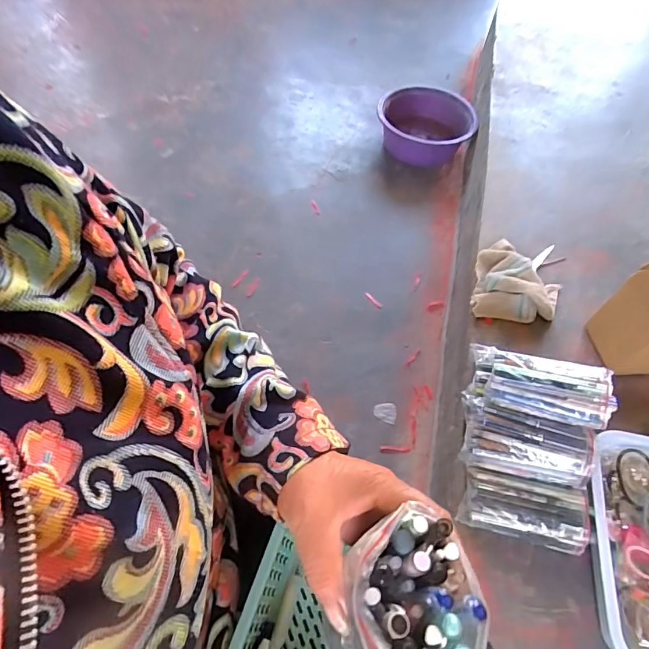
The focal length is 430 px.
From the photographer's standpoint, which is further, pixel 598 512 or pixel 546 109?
pixel 546 109

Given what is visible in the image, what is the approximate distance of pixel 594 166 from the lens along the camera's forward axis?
1003mm

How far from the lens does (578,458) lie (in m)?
0.56

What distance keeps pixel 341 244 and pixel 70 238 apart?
984 millimetres

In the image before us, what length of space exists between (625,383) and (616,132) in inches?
28.22

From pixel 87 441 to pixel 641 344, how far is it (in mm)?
751

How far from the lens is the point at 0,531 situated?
11.8cm

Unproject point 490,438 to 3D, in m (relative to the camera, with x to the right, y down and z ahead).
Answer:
(0.233, 0.160, 0.609)

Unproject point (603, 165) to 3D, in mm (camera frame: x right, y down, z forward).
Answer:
(645, -369, 1004)

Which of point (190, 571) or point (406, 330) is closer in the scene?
point (190, 571)

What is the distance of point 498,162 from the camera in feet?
3.31

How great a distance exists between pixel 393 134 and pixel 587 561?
43.61 inches

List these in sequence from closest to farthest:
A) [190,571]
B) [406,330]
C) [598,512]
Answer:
[190,571] → [598,512] → [406,330]

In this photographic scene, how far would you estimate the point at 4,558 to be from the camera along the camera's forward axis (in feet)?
0.38

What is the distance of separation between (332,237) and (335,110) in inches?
22.22

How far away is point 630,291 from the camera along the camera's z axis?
65.5 cm

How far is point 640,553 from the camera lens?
20.92 inches

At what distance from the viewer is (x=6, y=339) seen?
16.1cm

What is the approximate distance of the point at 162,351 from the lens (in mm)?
219

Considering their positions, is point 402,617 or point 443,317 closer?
point 402,617

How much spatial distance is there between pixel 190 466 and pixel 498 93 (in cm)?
129.4

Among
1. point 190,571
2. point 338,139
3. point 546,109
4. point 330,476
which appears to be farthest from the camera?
point 338,139

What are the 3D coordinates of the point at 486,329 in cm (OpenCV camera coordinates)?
(29.0, 0.9, 77.8)
